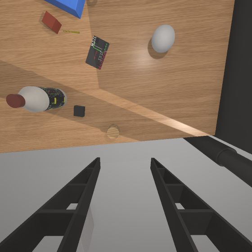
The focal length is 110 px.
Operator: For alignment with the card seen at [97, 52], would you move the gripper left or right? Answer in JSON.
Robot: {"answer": "left"}
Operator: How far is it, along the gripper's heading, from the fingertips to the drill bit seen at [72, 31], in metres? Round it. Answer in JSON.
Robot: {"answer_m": 0.30}
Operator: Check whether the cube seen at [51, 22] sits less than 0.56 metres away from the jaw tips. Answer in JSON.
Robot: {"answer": true}
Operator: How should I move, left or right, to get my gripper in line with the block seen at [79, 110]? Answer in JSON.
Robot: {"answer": "left"}
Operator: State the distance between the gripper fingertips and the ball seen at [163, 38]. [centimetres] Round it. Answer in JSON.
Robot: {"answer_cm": 35}
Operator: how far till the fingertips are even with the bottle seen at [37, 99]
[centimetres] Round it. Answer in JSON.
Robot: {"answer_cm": 17}
